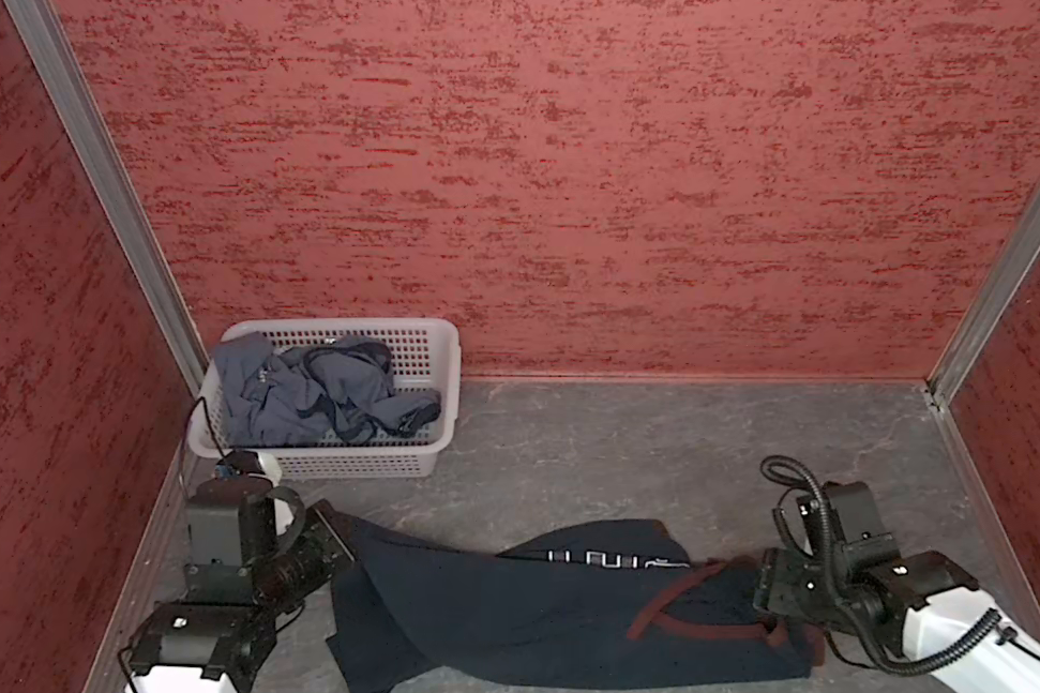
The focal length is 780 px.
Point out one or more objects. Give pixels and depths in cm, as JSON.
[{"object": "white plastic laundry basket", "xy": [425, 353], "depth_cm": 120.4}, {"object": "grey-blue tank top in basket", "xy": [269, 390], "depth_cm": 110.8}]
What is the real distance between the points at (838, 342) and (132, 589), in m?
1.086
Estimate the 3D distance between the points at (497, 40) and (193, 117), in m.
0.386
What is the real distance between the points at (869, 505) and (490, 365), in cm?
71.0
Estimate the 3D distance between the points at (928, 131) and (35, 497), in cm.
113.5
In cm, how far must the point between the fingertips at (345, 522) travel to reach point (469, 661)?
23.9
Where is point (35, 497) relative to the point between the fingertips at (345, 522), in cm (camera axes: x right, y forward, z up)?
-36.1, 6.0, 2.2
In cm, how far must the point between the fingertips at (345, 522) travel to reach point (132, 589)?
43.7
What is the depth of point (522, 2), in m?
0.834
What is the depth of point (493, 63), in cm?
88.3
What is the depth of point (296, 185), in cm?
100.8
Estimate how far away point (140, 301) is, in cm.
110.6
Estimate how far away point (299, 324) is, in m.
1.179
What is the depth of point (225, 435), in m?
1.080
